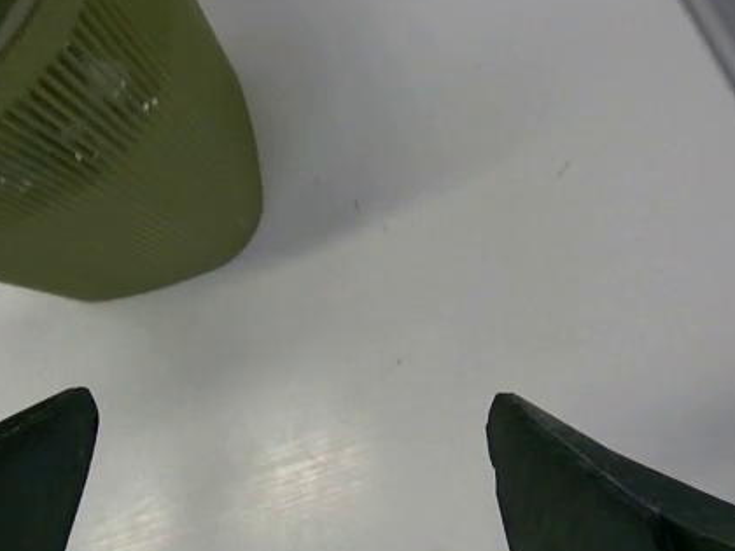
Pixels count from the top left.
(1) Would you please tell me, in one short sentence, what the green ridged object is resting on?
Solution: The green ridged object is on a white surface.
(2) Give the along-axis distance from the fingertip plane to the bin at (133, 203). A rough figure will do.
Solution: 21cm more.
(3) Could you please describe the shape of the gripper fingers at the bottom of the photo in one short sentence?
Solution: They taper towards blunt, rounded tips.
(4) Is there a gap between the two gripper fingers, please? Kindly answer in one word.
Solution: Yes
